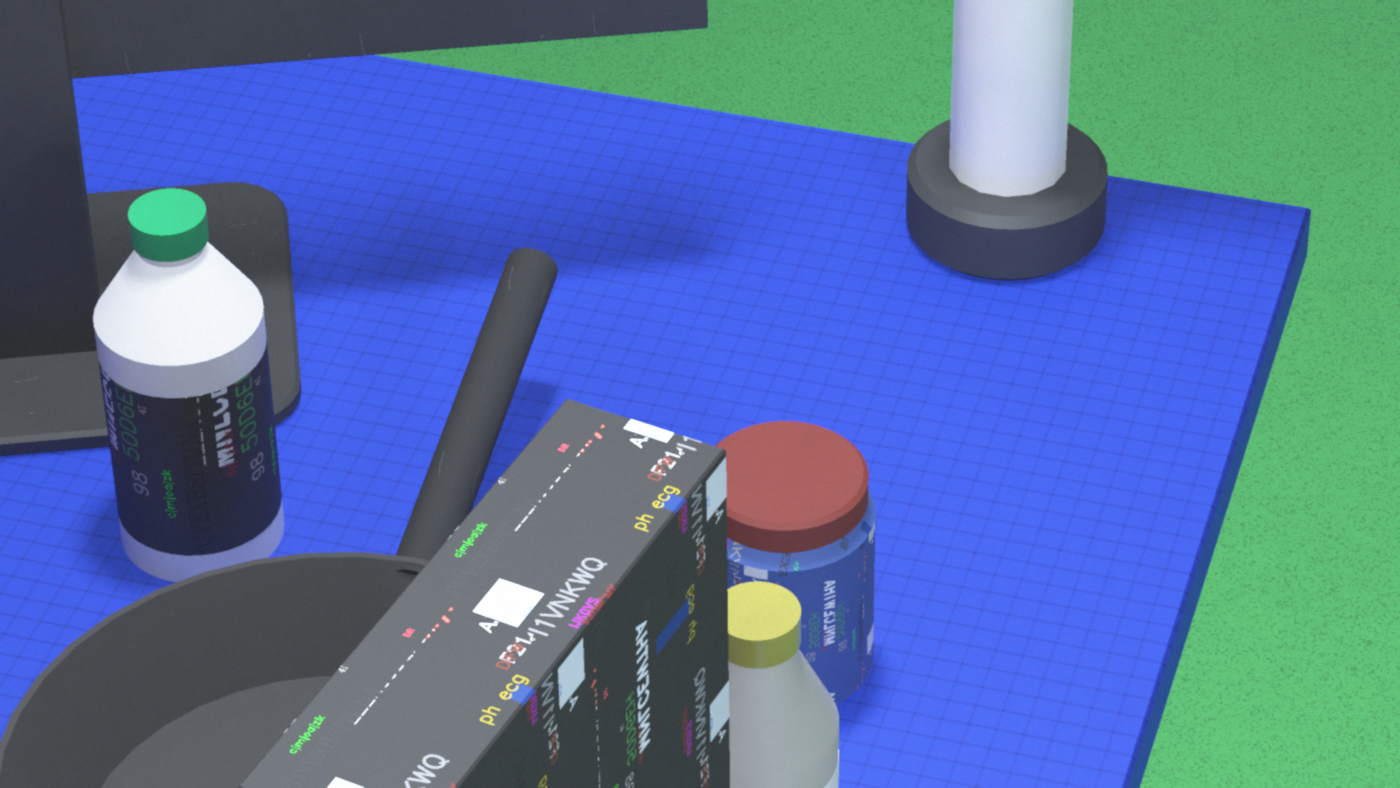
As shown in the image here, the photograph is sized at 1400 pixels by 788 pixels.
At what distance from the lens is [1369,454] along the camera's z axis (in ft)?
9.242

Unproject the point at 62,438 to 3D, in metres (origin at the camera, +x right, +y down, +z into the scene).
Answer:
(-0.265, 0.019, 1.827)

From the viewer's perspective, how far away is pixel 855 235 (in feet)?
6.367

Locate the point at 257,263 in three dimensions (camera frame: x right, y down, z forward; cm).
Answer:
(-19.3, -5.7, 191.4)

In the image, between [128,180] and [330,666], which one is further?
[128,180]

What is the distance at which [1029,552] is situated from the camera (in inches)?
69.90

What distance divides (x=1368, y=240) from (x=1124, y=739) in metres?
1.354

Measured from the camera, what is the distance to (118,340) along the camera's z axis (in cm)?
170.2

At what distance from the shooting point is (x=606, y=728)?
1337 mm

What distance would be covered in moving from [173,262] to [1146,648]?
1.345 ft

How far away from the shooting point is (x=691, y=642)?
4.533 ft

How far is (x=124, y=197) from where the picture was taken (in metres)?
1.953

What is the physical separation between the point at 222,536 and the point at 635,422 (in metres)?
0.423

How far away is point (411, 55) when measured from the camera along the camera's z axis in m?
3.177

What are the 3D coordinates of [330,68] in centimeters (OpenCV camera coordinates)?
(-17.2, -15.2, 204.5)

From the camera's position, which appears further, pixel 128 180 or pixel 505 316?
pixel 128 180

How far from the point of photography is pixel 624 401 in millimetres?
1853

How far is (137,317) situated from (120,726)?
0.518 ft

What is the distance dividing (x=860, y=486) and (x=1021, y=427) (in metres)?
0.198

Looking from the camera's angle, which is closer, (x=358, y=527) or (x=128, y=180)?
(x=358, y=527)

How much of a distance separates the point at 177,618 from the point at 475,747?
462 millimetres
